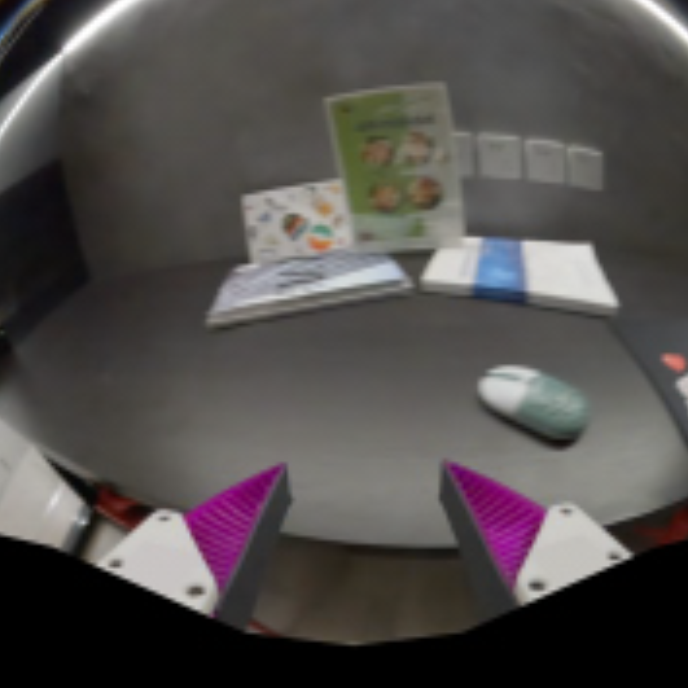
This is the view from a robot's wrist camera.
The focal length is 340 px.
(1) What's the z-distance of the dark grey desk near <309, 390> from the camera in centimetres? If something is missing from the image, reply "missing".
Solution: 34
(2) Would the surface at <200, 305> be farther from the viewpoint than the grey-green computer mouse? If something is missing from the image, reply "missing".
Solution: yes
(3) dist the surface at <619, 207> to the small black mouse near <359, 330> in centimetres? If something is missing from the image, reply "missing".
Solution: missing
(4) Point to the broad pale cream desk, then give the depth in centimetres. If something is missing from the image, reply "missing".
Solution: missing
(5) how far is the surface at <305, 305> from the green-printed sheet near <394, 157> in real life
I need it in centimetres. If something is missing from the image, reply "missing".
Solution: 31
